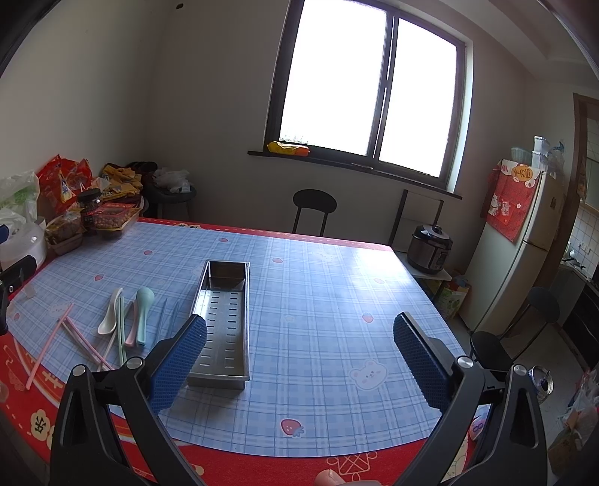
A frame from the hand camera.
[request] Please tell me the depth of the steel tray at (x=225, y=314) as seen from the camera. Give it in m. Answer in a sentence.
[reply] From the viewpoint of this photo, the steel tray at (x=225, y=314) is 0.392m away.
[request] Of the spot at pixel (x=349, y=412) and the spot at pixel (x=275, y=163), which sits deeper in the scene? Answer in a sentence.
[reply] Seen from the camera, of the spot at pixel (x=349, y=412) and the spot at pixel (x=275, y=163) the further one is the spot at pixel (x=275, y=163).
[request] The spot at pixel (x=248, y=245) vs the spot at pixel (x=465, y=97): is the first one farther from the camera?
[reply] no
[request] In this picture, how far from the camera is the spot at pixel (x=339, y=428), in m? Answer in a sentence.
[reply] The spot at pixel (x=339, y=428) has a depth from the camera of 0.228m.
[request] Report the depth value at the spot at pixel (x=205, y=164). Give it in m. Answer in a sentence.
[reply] The spot at pixel (x=205, y=164) lies at roughly 1.290m from the camera.
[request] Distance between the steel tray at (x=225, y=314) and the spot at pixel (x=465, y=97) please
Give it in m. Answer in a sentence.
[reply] The steel tray at (x=225, y=314) and the spot at pixel (x=465, y=97) are 2.088m apart.
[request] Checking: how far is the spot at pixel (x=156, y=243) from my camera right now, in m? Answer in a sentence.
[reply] Seen from the camera, the spot at pixel (x=156, y=243) lies at a depth of 0.568m.
